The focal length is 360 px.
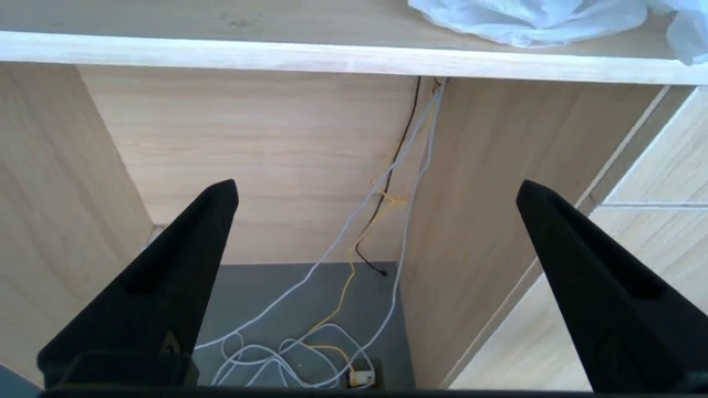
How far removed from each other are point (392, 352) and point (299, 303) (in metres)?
0.30

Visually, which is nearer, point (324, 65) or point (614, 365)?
point (614, 365)

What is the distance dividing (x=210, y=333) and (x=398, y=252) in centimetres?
59.3

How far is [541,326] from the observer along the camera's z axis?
0.55m

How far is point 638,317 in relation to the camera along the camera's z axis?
0.08 m

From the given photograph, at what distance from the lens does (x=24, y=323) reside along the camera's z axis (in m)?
0.59

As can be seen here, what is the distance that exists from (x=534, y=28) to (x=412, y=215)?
749mm

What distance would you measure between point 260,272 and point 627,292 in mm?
1132

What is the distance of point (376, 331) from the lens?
1065mm

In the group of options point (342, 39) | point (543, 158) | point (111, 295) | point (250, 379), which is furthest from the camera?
point (250, 379)

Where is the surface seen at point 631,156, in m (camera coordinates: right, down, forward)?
(0.259, -0.049, 0.333)

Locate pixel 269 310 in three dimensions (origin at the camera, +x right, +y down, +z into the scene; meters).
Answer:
(-0.235, 0.297, 1.082)

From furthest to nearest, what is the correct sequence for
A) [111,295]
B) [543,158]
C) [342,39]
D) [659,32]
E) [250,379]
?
[250,379] → [543,158] → [659,32] → [342,39] → [111,295]

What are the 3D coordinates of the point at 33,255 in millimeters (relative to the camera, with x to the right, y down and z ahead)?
(-518, 75, 606)

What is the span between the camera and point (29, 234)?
0.59 meters

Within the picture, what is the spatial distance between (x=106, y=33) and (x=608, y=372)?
1.004 feet

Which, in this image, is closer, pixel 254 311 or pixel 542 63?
pixel 542 63

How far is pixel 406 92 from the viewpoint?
0.76 m

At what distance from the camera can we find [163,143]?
0.82 m

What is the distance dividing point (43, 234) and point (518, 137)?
30.27 inches

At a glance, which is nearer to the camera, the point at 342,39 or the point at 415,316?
the point at 342,39

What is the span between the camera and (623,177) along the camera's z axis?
341 millimetres

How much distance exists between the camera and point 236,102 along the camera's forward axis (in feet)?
2.52
